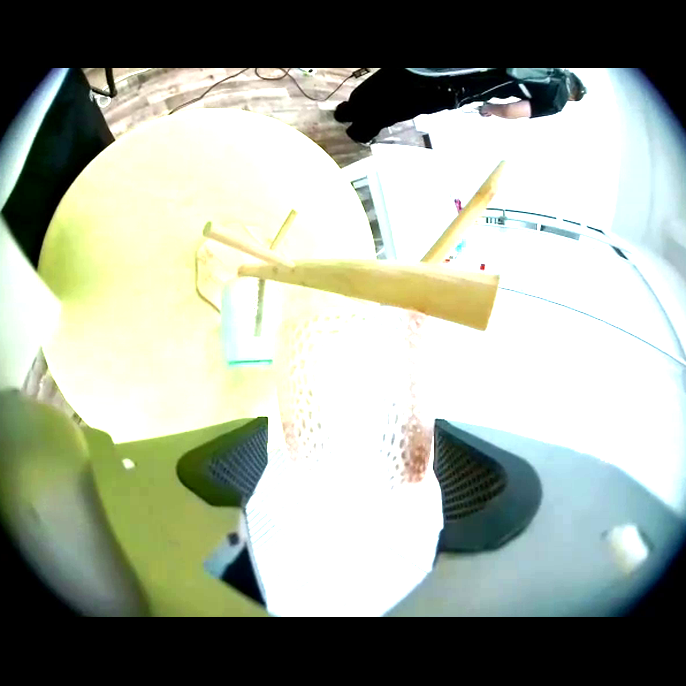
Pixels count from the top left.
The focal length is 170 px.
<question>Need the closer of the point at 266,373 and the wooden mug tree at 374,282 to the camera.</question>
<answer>The wooden mug tree at 374,282</answer>
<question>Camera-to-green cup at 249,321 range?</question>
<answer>About 0.182 meters</answer>
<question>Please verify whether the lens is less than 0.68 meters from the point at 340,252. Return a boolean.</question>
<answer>True</answer>
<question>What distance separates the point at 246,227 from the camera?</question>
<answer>About 0.243 meters</answer>
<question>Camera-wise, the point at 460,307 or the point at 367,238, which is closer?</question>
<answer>The point at 460,307</answer>
